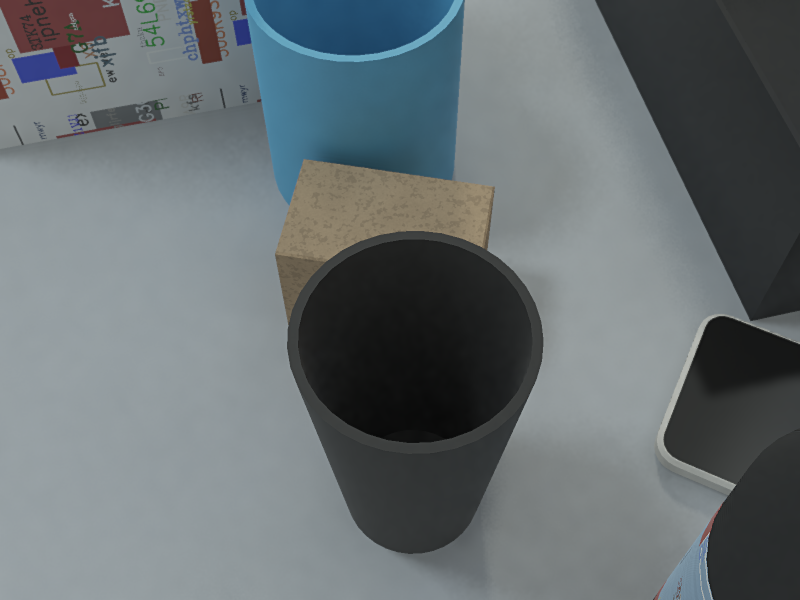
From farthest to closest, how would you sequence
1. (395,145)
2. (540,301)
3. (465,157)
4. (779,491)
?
1. (465,157)
2. (540,301)
3. (395,145)
4. (779,491)

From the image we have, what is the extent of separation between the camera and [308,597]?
35.7cm

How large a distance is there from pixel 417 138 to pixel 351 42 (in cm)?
7.7

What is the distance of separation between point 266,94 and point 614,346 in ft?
0.549

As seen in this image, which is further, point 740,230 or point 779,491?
point 740,230

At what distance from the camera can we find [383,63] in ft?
1.162

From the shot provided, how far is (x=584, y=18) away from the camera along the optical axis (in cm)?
50.6

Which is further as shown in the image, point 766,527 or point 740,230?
point 740,230

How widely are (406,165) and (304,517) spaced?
14.0cm

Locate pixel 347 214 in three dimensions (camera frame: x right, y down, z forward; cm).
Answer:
(-1.9, -3.1, 37.8)

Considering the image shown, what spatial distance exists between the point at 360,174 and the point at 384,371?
3.18 inches

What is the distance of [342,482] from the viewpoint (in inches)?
12.68

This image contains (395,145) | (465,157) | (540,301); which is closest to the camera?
(395,145)

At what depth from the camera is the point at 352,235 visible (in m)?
0.373

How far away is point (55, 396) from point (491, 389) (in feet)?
0.576

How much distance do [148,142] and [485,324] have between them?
219mm

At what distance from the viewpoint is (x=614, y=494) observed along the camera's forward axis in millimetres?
376

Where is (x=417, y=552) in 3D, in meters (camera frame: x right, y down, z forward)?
(0.006, 0.089, 0.363)

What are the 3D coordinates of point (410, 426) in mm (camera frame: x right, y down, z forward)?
(4, 47, 384)

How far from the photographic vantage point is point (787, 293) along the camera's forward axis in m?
0.401

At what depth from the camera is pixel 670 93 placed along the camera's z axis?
0.446 metres

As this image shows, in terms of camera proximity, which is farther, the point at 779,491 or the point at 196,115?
the point at 196,115

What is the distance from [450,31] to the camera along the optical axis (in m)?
0.366
